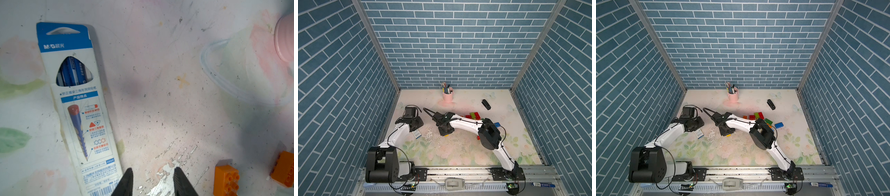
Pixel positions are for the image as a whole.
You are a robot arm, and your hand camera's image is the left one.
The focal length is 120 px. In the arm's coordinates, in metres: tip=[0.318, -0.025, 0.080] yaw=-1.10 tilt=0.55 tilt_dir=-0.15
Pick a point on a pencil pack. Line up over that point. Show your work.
Pencil pack: at (77, 104)
Where the gripper would land: (136, 140)
Offset right in the image ≈ -0.067 m
Offset up in the image ≈ 0.050 m
Image right, in the arm's axes = (cos(yaw), sin(yaw)) = (cos(-1.10), sin(-1.10)) = (0.454, -0.891)
Image up, in the arm's axes = (-sin(yaw), cos(yaw)) = (0.891, 0.454)
Move = offset right × image right + offset up × image up = -0.067 × (0.454, -0.891) + 0.050 × (0.891, 0.454) = (0.014, 0.082) m
New position = tip + move = (0.318, -0.025) + (0.014, 0.082) = (0.332, 0.057) m
Distance to move = √(0.014² + 0.082²) = 0.083 m
Lined up already (within 0.02 m)? 0.083 ≥ 0.02, so no
